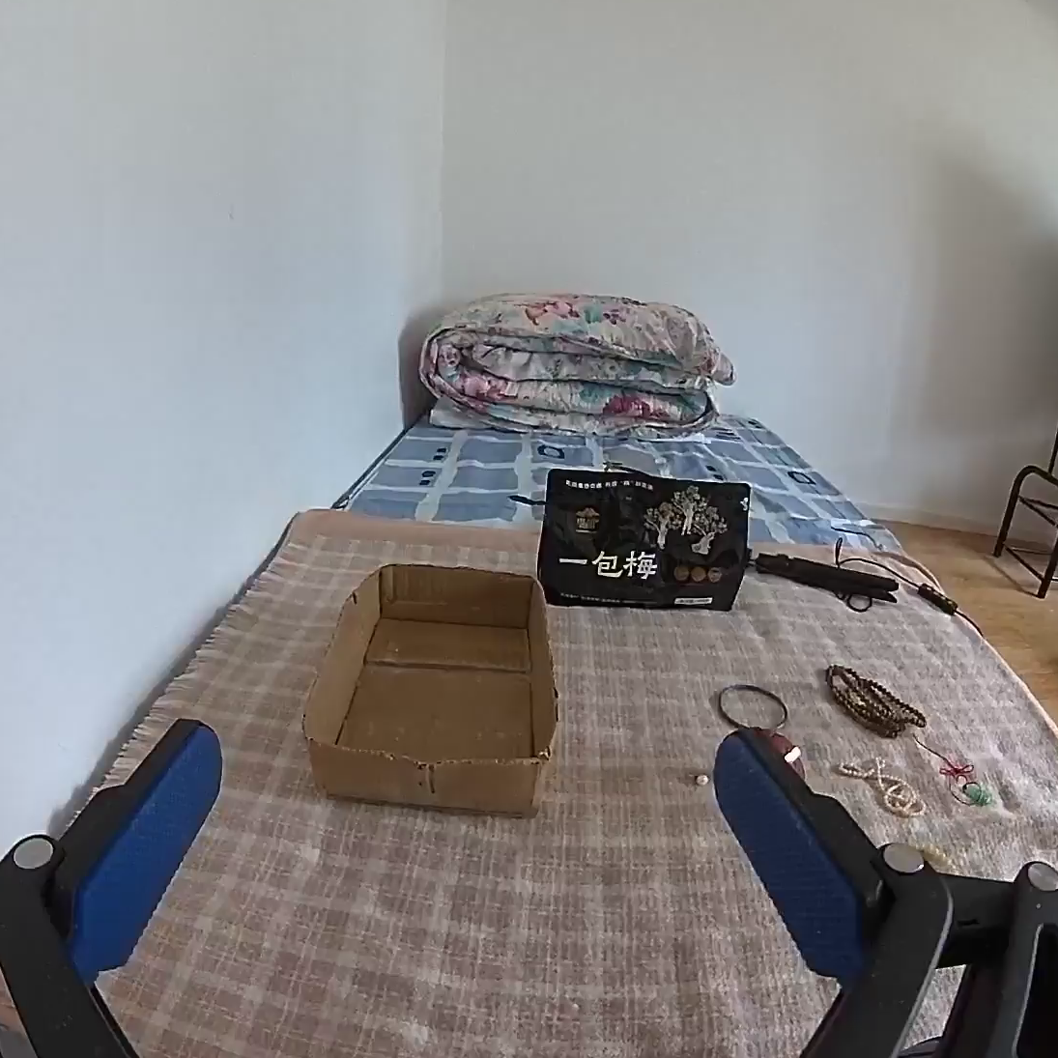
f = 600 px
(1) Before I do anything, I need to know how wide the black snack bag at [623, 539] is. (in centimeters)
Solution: around 14.6cm
